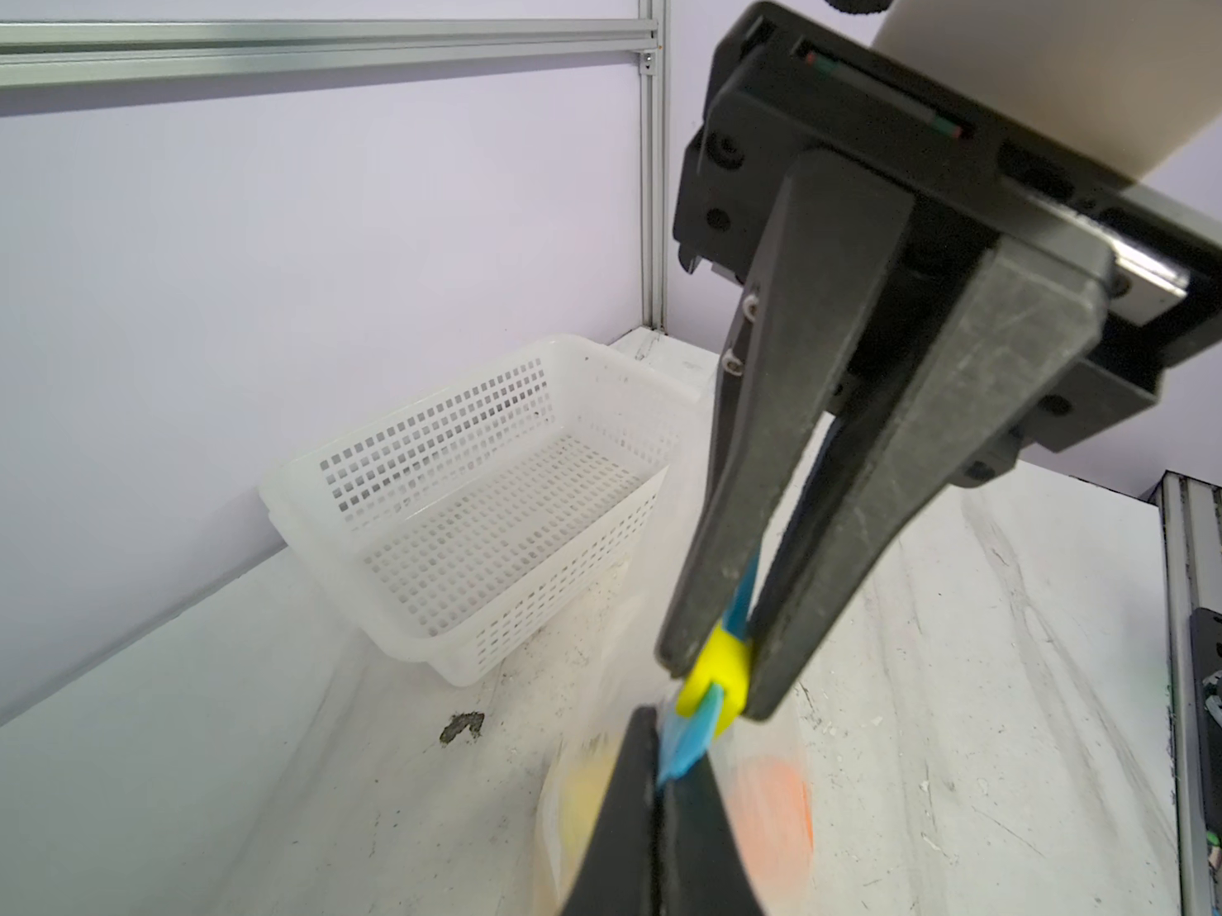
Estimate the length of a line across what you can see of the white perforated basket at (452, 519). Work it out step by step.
Actual size ≈ 35.0 cm
Edges: (340, 605), (633, 361)
Apparent size = √((633 − 340)² + (605 − 361)²) = 381 px
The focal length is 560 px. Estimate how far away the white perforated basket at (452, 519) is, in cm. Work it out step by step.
Distance from the camera = focal length × actual size / apparent size = 560 × 35.0 / 381 = 51.4 cm
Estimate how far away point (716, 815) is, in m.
0.07
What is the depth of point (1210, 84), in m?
0.07
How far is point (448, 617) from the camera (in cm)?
47.5
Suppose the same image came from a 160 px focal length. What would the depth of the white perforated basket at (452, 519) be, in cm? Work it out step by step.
Distance from the camera = focal length × actual size / apparent size = 160 × 35.0 / 381 = 14.7 cm
